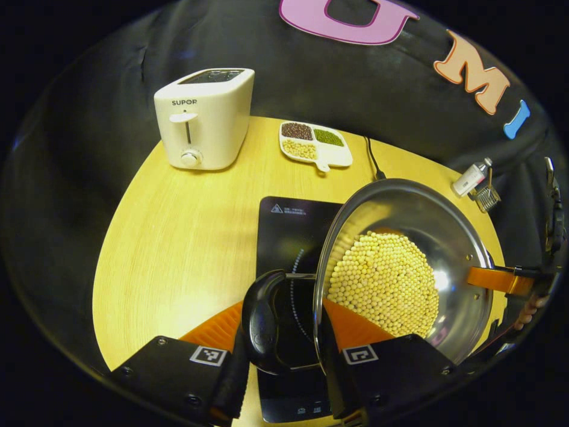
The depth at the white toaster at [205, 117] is 20.5 centimetres.
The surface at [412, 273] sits 18.4 centimetres from the camera.
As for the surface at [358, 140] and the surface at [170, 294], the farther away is the surface at [358, 140].
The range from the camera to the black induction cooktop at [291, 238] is 21.9 centimetres.
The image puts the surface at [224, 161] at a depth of 28.5 centimetres.
